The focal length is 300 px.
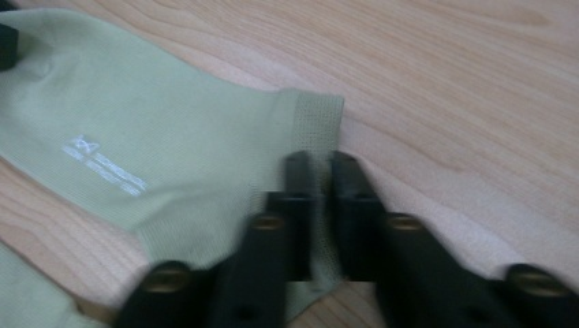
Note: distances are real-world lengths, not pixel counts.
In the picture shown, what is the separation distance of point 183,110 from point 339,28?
0.087m

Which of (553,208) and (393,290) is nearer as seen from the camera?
(393,290)

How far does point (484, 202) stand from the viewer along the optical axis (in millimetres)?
114

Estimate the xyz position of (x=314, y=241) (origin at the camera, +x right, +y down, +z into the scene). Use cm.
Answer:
(0.7, 2.1, 8.3)

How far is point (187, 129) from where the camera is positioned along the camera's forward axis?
11.0 centimetres

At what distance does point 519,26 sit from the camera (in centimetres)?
14.3

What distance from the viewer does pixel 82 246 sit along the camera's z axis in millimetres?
114

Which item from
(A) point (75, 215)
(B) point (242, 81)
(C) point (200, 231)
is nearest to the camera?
(C) point (200, 231)

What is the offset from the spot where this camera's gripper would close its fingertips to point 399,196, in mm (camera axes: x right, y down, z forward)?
(35, 4, 4)

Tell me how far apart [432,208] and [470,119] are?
45mm

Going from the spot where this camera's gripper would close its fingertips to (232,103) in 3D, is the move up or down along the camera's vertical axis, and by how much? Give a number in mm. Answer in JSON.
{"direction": "up", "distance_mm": 32}

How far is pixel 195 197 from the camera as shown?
9.8 centimetres

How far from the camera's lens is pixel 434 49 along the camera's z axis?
140mm

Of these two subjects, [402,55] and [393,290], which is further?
[402,55]

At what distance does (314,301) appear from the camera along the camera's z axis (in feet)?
0.289

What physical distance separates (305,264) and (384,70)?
0.325ft

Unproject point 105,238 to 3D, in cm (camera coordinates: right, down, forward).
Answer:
(-7.1, 2.9, 11.4)

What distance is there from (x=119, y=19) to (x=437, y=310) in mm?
185

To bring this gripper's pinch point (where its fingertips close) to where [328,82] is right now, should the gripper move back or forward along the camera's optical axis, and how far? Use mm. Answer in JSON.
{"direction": "forward", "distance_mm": 23}

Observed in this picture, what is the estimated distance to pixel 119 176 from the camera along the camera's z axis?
0.103 meters

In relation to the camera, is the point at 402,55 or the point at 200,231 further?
the point at 402,55

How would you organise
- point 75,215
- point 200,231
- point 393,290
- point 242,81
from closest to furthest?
point 393,290 → point 200,231 → point 75,215 → point 242,81

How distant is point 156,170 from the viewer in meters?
0.103

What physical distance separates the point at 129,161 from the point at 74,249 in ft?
0.143

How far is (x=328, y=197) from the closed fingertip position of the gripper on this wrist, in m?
0.021

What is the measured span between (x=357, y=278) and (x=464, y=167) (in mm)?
73

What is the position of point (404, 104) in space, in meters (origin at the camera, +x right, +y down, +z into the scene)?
(0.051, -0.027, 0.130)
